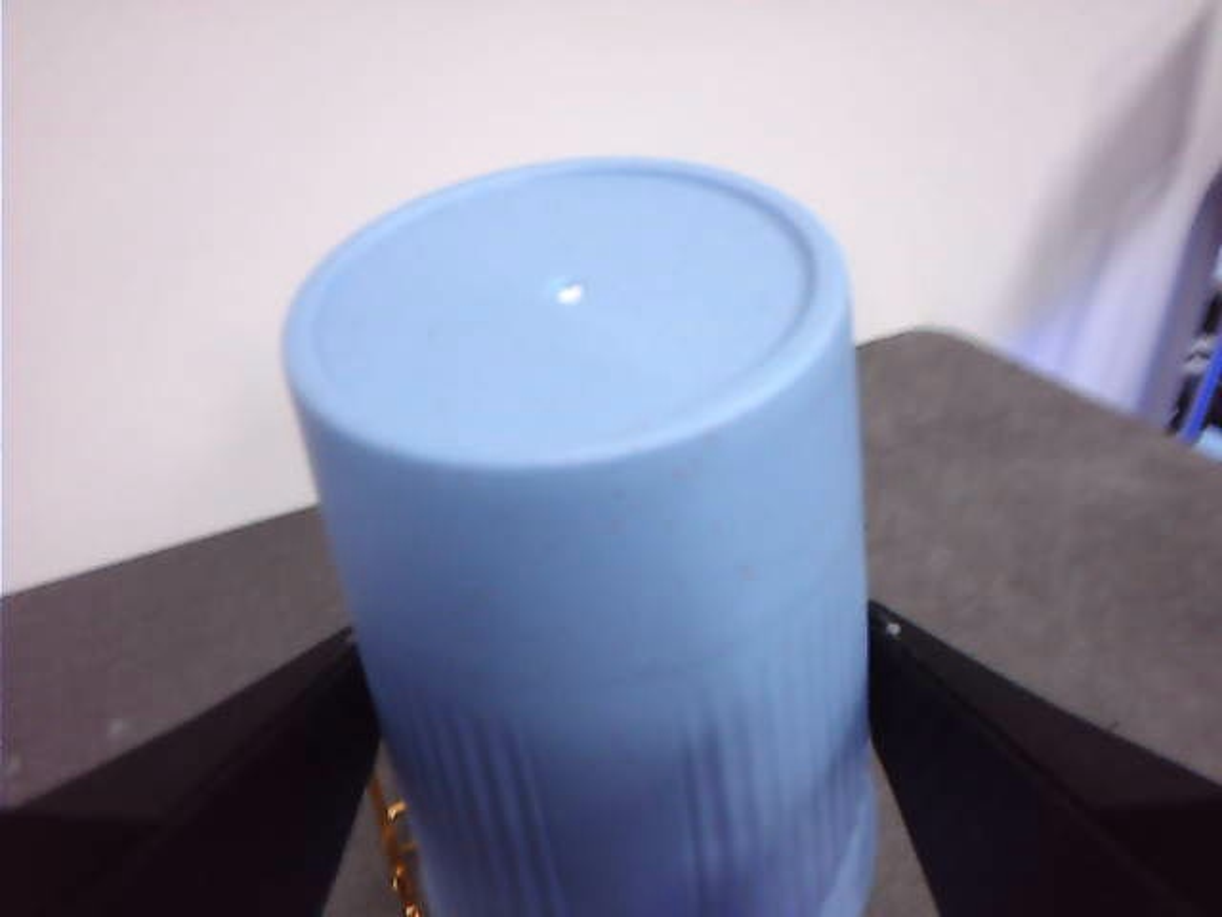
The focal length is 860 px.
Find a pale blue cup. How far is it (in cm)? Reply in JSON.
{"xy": [575, 386], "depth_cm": 7.8}
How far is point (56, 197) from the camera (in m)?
0.602
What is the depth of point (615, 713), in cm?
8.4
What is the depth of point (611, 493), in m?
0.073
